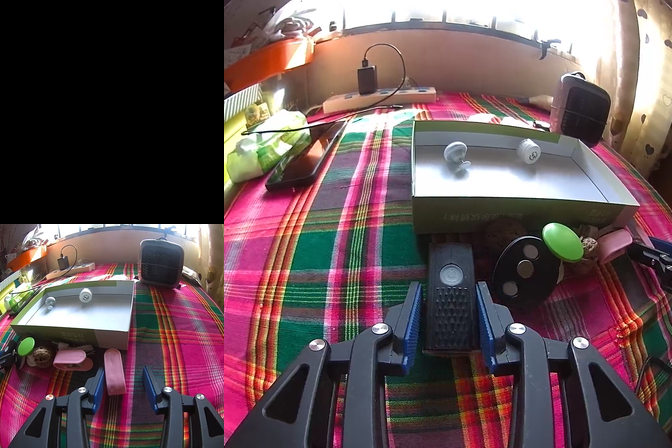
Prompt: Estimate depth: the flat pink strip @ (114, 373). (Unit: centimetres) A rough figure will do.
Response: 10 cm

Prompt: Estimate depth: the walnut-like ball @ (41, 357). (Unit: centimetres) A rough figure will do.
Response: 12 cm

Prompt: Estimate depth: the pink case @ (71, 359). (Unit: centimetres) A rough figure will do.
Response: 12 cm

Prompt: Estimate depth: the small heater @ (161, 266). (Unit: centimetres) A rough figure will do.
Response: 21 cm

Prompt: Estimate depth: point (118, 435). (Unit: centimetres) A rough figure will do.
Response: 8 cm

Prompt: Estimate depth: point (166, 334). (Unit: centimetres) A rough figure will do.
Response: 15 cm

